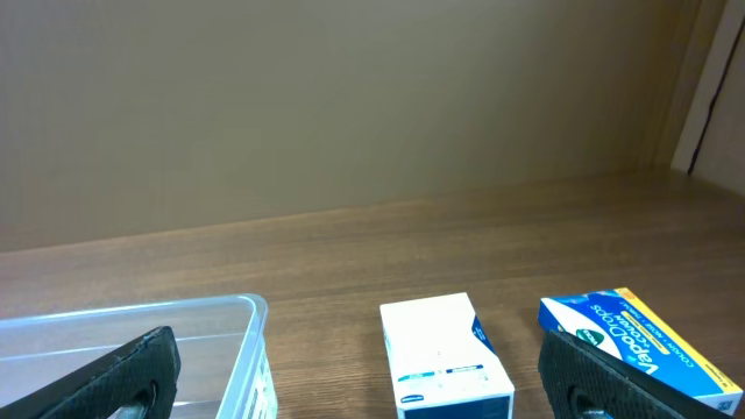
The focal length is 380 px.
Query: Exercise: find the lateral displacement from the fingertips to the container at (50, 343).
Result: Looks like 238 millimeters left.
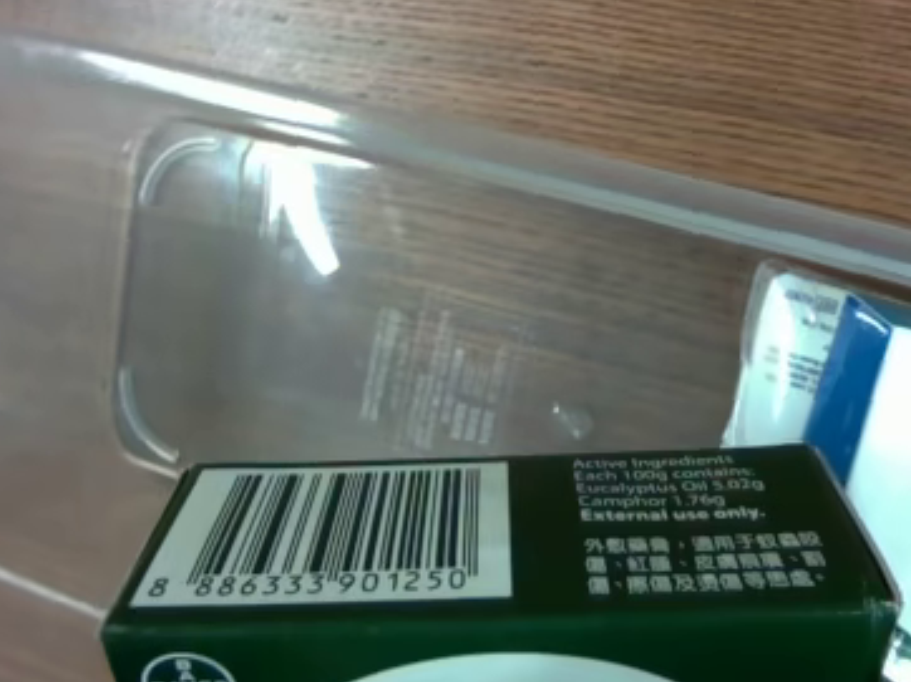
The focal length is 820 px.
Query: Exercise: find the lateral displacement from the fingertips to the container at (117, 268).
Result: Looks like 128 millimeters left.
